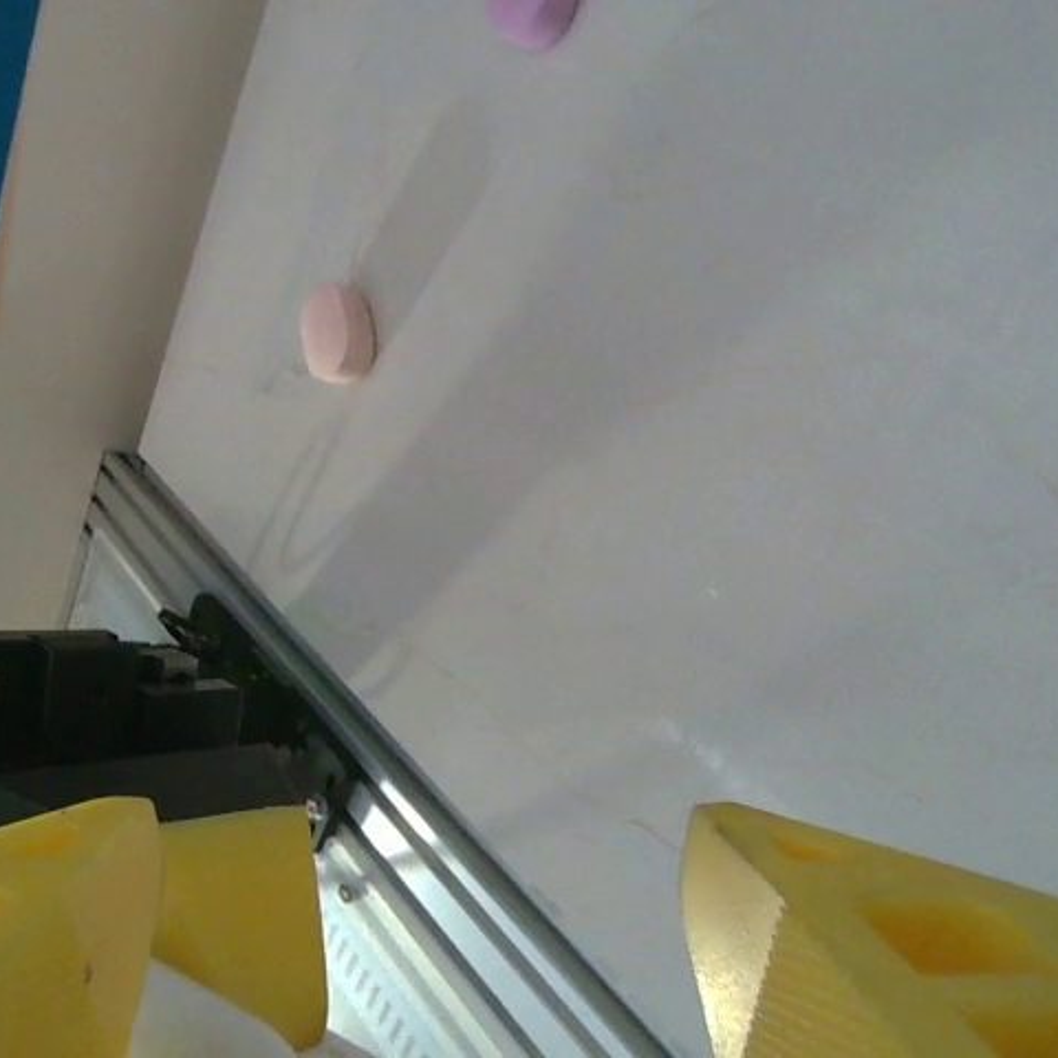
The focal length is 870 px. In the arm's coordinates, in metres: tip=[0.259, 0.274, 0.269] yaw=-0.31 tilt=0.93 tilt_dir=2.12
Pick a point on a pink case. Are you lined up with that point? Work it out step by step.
Pink case: at (338, 333)
Where the gripper would land if lowered vertically: (999, 688)
Error right in the image ≈ -0.305 m
Error up in the image ≈ 0.178 m
Image right, in the arm's axes = (cos(yaw), sin(yaw)) = (cos(-0.31), sin(-0.31)) = (0.952, -0.305)
Image up, in the arm's axes = (-sin(yaw), cos(yaw)) = (0.305, 0.952)
Move = error right * image right + error up * image up = -0.305 * (0.952, -0.305) + 0.178 * (0.305, 0.952) = (-0.236, 0.262) m
New position = tip + move = (0.259, 0.274) + (-0.236, 0.262) = (0.023, 0.536) m
Length of the move = sqrt((-0.236)^2 + 0.262^2) = 0.353 m
Lined up (within 0.02 m)? 0.353 >= 0.02, so no
